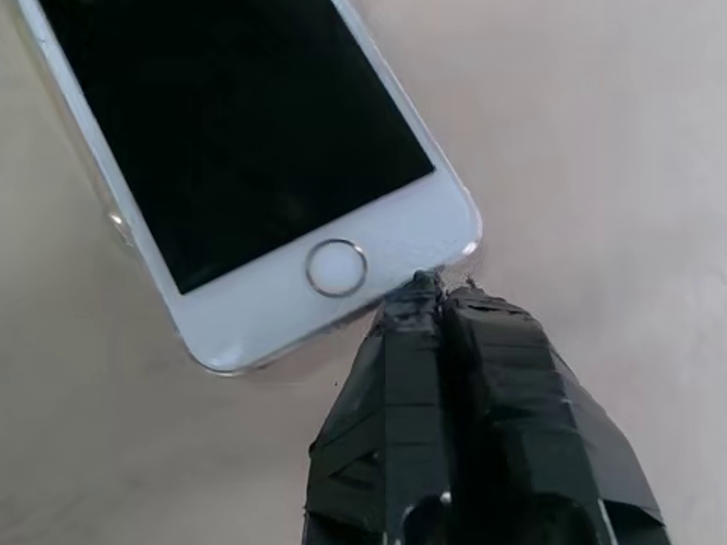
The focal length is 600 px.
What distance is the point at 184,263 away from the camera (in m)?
0.105

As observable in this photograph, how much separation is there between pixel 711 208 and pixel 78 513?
0.137 metres

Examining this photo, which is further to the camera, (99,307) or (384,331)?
(99,307)

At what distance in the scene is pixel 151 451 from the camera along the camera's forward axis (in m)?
0.105

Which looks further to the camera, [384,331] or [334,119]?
[334,119]

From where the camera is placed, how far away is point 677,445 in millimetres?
114

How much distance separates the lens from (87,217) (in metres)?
0.112

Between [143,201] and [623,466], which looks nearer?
[623,466]

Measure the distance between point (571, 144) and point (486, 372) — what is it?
77mm

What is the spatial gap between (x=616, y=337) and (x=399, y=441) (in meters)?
0.074

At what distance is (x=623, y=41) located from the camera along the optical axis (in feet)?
0.440

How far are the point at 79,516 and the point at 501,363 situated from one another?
0.078 metres

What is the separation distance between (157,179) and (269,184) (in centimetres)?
2.0

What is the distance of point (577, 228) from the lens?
4.82 inches

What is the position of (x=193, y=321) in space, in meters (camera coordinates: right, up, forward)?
(-0.029, -0.008, 0.104)

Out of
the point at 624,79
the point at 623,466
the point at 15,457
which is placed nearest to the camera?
the point at 623,466

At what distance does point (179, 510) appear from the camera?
10.3 centimetres

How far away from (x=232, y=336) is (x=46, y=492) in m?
0.041

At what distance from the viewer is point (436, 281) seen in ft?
0.332

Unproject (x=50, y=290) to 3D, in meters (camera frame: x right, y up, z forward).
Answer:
(-0.056, -0.003, 0.109)

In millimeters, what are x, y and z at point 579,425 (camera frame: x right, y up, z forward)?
(22, -16, 62)

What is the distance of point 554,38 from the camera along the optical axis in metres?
0.132

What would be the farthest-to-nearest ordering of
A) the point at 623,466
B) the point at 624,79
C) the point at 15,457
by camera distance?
the point at 624,79
the point at 15,457
the point at 623,466
